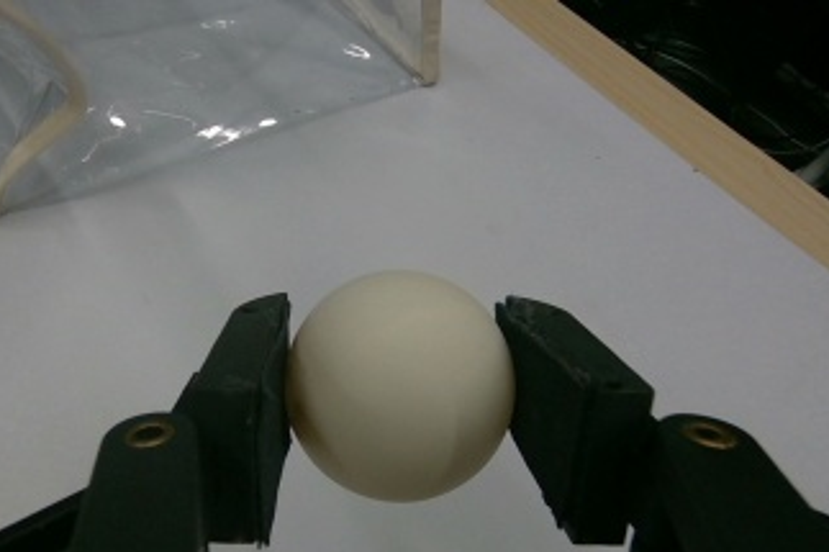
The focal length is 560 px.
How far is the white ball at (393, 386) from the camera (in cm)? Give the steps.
Actual span ≈ 3.4 cm
Opposite edges: (288, 386), (512, 386)
Apparent span = 512 − 288 = 224 px
Distance from the camera = focal length × actual span / apparent span = 560 × 3.4 / 224 = 8.5 cm
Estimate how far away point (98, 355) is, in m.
0.20
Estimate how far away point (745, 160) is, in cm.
35.6
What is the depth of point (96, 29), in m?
0.31
